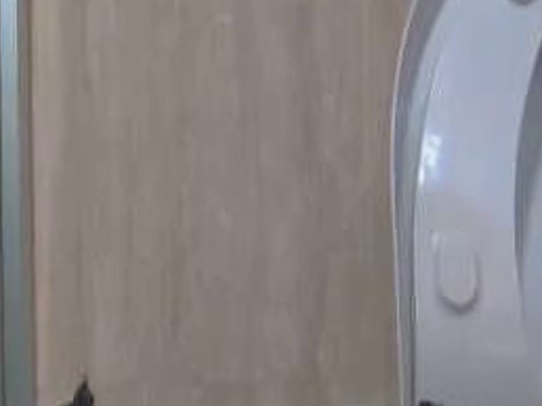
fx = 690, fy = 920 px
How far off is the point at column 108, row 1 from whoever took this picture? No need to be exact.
0.86 meters.
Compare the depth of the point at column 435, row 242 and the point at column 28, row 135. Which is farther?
The point at column 28, row 135.
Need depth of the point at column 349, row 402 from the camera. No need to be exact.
0.84 meters.
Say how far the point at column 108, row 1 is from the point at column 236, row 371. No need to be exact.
0.38 meters.
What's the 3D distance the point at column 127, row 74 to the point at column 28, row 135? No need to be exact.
0.13 meters.
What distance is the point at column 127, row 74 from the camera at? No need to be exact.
0.85 meters.
